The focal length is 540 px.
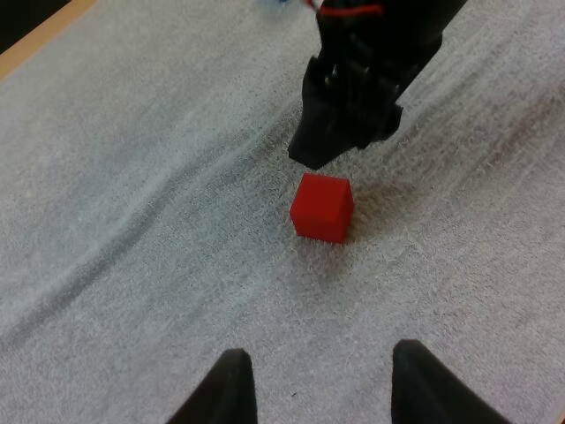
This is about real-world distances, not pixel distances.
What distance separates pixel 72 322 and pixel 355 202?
0.26 metres

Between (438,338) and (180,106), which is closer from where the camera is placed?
(438,338)

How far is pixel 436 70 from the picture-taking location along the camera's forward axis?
1.681ft

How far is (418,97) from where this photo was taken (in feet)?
1.64

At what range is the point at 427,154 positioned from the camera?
1.534 ft

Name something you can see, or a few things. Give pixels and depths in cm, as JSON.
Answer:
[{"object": "red cube", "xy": [321, 208], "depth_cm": 41.2}]

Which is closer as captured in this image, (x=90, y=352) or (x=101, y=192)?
(x=90, y=352)

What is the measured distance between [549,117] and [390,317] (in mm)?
226

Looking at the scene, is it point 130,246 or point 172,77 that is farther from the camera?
point 172,77

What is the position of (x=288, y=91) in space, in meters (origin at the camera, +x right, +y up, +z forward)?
(-0.006, 0.129, 0.533)

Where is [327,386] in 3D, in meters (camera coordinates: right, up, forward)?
(0.024, -0.118, 0.386)

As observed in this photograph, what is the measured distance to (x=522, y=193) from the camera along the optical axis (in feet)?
1.42

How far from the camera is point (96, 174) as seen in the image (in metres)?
0.52

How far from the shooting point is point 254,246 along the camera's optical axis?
0.45 metres

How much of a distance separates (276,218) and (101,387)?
19.1cm

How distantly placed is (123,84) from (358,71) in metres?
0.38

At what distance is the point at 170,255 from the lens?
46.3 centimetres

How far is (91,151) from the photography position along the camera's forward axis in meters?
0.54
